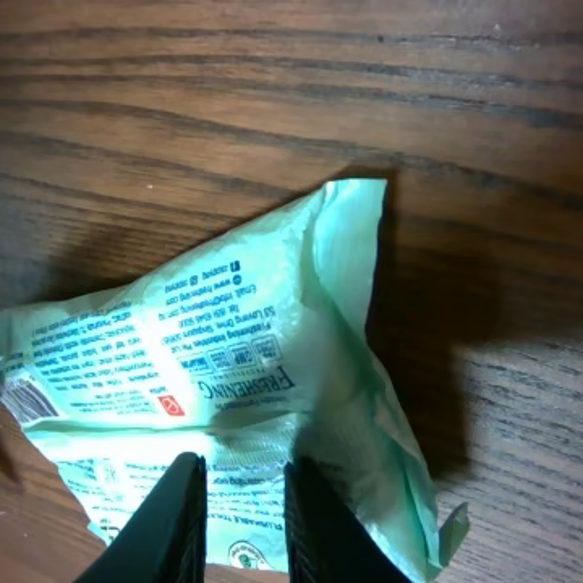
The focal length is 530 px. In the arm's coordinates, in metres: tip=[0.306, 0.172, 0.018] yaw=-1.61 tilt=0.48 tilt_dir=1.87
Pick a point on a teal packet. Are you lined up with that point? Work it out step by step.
Teal packet: pixel (211, 361)
Going straight down, the gripper lands at: (265, 456)
Offset right in the picture ≈ -0.013 m
Offset up in the picture ≈ 0.017 m
Picture right, in the arm's axes = (cos(yaw), sin(yaw)) = (cos(-1.61), sin(-1.61)) = (-0.039, -0.999)
Picture up, in the arm's axes = (-sin(yaw), cos(yaw)) = (0.999, -0.039)
Move = offset right × picture right + offset up × picture up = -0.013 × (-0.039, -0.999) + 0.017 × (0.999, -0.039) = (0.017, 0.012) m
Target = tip + move = (0.306, 0.172) + (0.017, 0.012) = (0.323, 0.184) m
Distance to move = √(0.017² + 0.012²) = 0.021 m
Lined up (within 0.02 m)? 0.021 ≥ 0.02, so no
